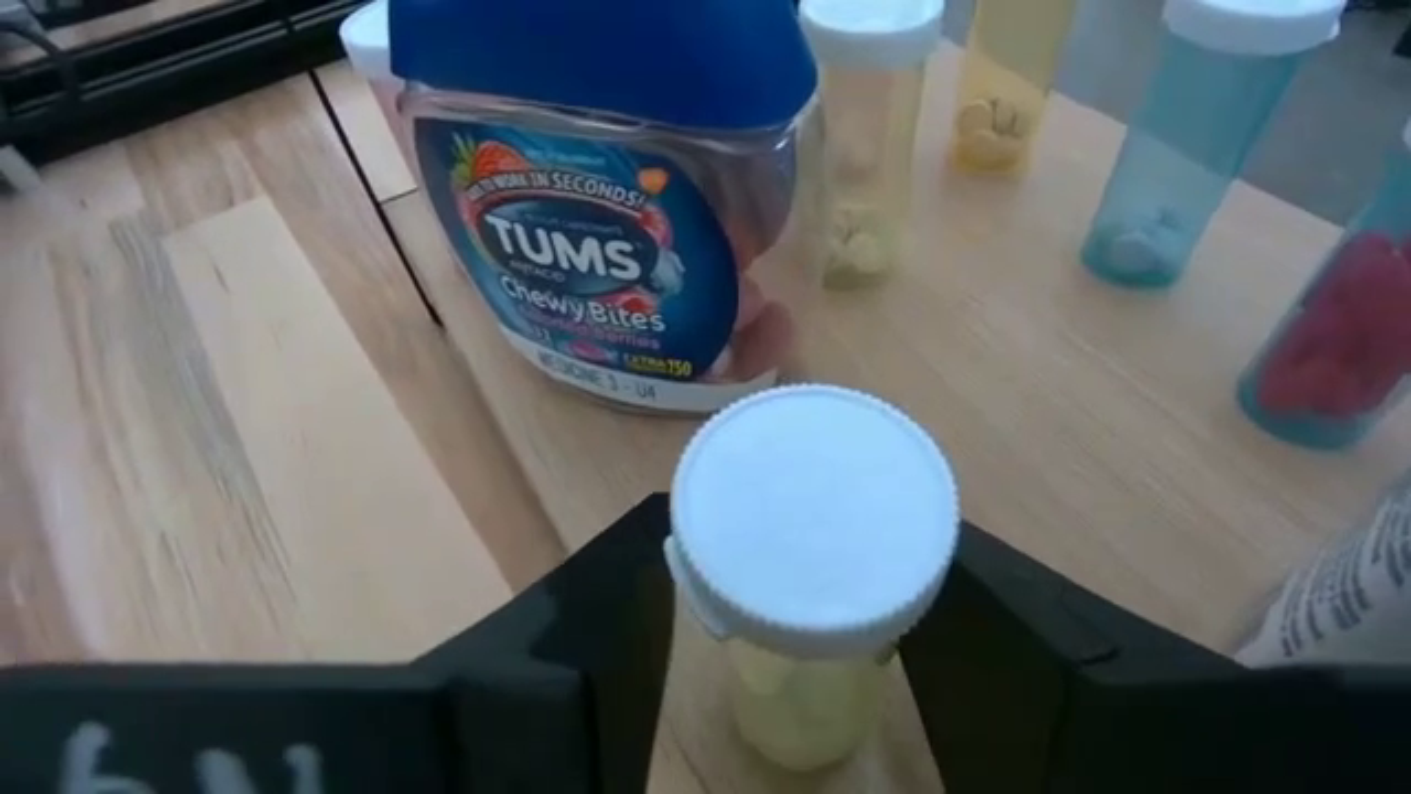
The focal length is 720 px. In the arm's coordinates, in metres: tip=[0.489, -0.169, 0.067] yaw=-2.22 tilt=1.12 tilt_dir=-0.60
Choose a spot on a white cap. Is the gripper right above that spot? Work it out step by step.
White cap: at (812, 519)
Going straight down, the gripper lands at: (800, 698)
Error right in the image ≈ 0.002 m
Error up in the image ≈ -0.021 m (measured in the arm's xy plane; from this camera angle, the point appears above the landing spot)
Image right, in the arm's axes = (cos(yaw), sin(yaw)) = (cos(-2.22), sin(-2.22)) = (-0.605, -0.797)
Image up, in the arm's axes = (-sin(yaw), cos(yaw)) = (0.797, -0.605)
Move = error right * image right + error up * image up = 0.002 * (-0.605, -0.797) + (-0.021) * (0.797, -0.605) = (-0.018, 0.011) m
Goal = tip + move = (0.489, -0.169) + (-0.018, 0.011) = (0.471, -0.158) m
Distance to move = sqrt((-0.018)^2 + 0.011^2) = 0.021 m
Lined up (within 0.02 m)? 0.021 >= 0.02, so no
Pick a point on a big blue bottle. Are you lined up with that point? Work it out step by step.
Big blue bottle: at (607, 199)
Going straight down, the gripper lands at: (800, 698)
Error right in the image ≈ -0.023 m
Error up in the image ≈ 0.035 m
Image right, in the arm's axes = (cos(yaw), sin(yaw)) = (cos(-2.22), sin(-2.22)) = (-0.605, -0.797)
Image up, in the arm's axes = (-sin(yaw), cos(yaw)) = (0.797, -0.605)
Move = error right * image right + error up * image up = -0.023 * (-0.605, -0.797) + 0.035 * (0.797, -0.605) = (0.042, -0.003) m
Goal = tip + move = (0.489, -0.169) + (0.042, -0.003) = (0.531, -0.172) m
Distance to move = sqrt(0.042^2 + (-0.003)^2) = 0.042 m
Lined up (within 0.02 m)? 0.042 >= 0.02, so no
